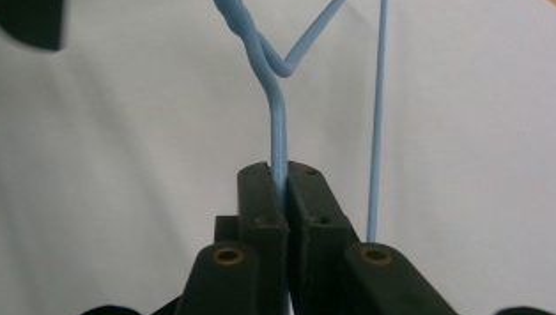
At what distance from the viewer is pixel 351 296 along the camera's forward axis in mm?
67

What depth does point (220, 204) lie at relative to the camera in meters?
0.215

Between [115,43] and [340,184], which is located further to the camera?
[115,43]

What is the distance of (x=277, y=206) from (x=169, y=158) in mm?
156

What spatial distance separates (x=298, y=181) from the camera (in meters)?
0.097

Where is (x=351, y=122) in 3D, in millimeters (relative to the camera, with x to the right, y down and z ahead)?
(46, -22, 253)

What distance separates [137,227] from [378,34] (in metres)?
0.219

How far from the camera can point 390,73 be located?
278 mm

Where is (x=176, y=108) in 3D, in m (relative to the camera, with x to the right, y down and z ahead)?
(-0.066, -0.031, 0.246)

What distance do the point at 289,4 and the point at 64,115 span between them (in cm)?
18.5

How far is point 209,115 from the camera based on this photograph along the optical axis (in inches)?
9.67

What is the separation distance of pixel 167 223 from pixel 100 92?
106 millimetres

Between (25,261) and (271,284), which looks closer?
(271,284)

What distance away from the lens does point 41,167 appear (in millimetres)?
215

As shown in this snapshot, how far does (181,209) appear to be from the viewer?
8.31 inches

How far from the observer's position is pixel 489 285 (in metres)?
0.206

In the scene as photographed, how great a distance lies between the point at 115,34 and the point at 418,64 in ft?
0.713

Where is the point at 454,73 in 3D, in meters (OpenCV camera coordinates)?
(0.121, -0.058, 0.283)

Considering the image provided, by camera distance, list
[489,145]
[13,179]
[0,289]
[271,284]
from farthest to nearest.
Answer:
[489,145]
[13,179]
[0,289]
[271,284]

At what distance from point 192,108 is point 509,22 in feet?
0.821

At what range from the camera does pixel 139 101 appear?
0.246 meters

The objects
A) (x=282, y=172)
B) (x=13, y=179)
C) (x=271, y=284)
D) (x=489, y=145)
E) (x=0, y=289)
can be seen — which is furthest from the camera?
(x=489, y=145)

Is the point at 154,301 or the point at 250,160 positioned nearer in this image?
the point at 154,301
